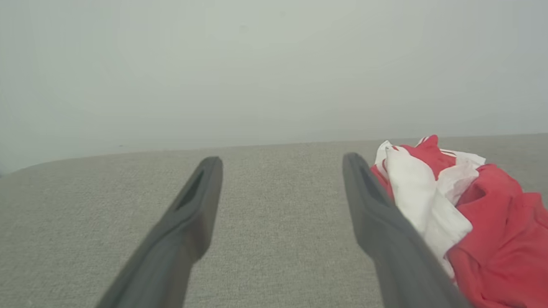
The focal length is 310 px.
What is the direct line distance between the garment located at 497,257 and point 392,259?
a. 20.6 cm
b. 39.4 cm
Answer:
a
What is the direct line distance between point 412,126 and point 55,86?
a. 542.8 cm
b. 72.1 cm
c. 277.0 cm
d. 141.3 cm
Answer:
b
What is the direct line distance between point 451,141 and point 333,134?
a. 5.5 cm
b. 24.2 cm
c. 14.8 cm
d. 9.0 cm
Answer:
b
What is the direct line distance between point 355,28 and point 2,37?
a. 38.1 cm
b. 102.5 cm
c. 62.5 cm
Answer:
c
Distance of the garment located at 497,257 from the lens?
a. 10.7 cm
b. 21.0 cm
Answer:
b
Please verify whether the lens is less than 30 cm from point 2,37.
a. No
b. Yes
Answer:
a
